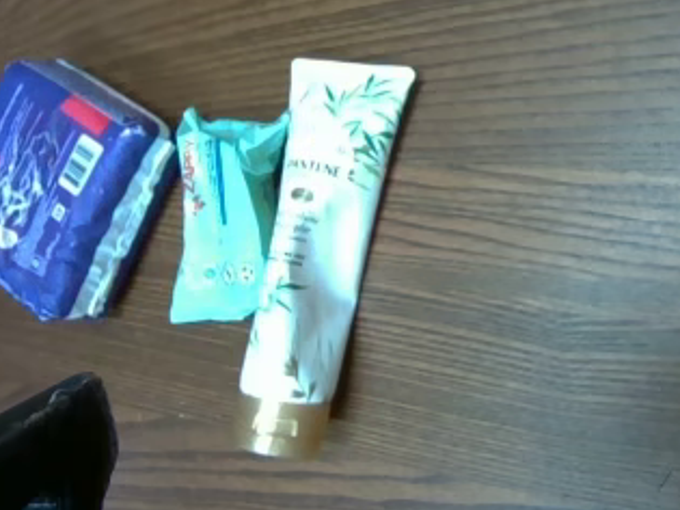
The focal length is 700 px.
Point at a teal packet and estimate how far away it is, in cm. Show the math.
Location: (229, 150)
Edge pixels: (220, 321), (233, 121)
Apparent span = √((233 - 220)² + (321 - 121)²) = 200 px
Actual span ≈ 11.8 cm
Distance from the camera = focal length · actual span / apparent span = 700 · 11.8 / 200 = 41.3 cm
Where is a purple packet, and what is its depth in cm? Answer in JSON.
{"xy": [61, 173], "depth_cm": 40.9}
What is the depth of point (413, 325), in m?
0.384
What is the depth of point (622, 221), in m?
0.353
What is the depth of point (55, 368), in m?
0.467
